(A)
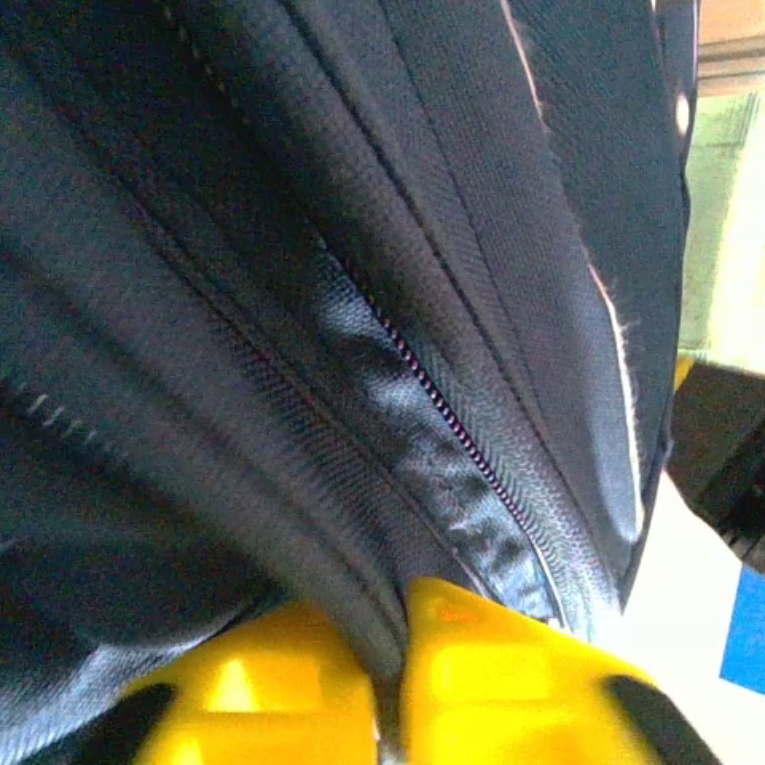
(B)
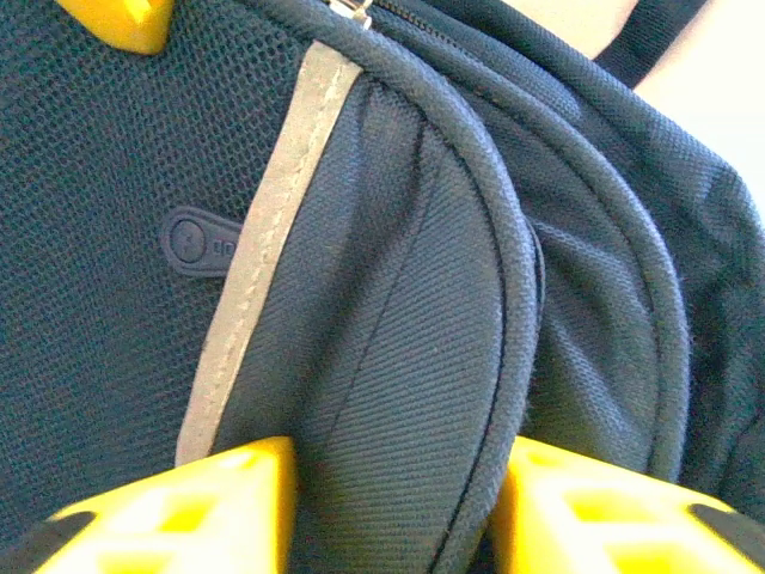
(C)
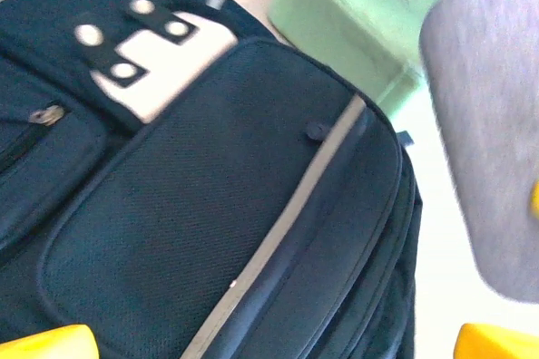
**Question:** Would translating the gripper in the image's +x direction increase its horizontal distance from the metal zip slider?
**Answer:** yep

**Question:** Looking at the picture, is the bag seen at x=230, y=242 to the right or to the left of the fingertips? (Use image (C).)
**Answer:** left

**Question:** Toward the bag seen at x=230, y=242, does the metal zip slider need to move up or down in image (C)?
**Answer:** down

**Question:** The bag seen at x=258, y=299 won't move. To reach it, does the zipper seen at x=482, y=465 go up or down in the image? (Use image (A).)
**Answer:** up

